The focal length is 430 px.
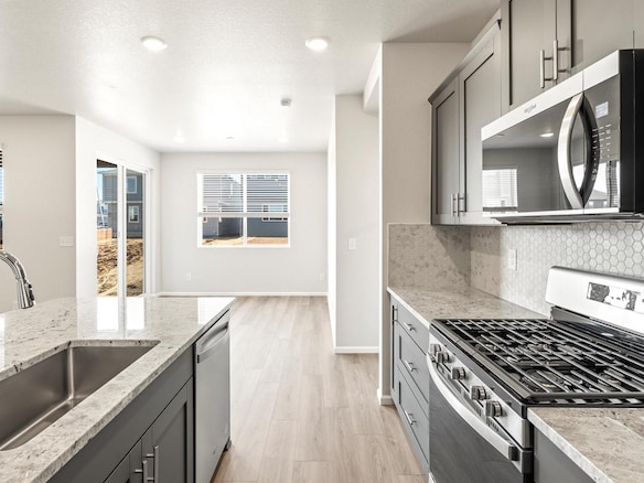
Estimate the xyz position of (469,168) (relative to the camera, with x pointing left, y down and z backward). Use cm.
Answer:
(-81, -41, -237)

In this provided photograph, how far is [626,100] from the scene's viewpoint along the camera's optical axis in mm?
1126

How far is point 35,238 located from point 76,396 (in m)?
4.45

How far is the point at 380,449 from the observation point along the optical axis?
255 centimetres

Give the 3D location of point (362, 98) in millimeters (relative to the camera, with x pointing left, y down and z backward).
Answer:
(-400, -1423, -4262)

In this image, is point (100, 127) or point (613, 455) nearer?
point (613, 455)

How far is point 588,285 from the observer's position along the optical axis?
1698 millimetres

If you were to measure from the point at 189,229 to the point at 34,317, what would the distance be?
5985 mm

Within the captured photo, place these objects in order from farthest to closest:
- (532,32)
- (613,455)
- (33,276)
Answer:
(33,276)
(532,32)
(613,455)

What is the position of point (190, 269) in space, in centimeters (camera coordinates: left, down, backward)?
(243, 52, -785)

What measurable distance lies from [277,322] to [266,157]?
10.9 feet

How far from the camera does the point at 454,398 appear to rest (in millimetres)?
1432

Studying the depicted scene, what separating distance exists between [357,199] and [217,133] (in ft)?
9.50

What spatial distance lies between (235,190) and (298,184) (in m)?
1.18

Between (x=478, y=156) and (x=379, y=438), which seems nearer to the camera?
(x=478, y=156)

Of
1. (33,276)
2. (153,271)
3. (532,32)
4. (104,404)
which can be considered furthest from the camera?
(153,271)

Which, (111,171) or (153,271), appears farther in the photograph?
(153,271)

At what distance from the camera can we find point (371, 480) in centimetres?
224

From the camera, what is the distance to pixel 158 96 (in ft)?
14.2

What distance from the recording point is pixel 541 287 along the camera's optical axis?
2185 millimetres

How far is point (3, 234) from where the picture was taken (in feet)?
16.9

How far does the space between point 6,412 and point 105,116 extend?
4.69 m

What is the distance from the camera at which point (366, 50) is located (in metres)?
3.21
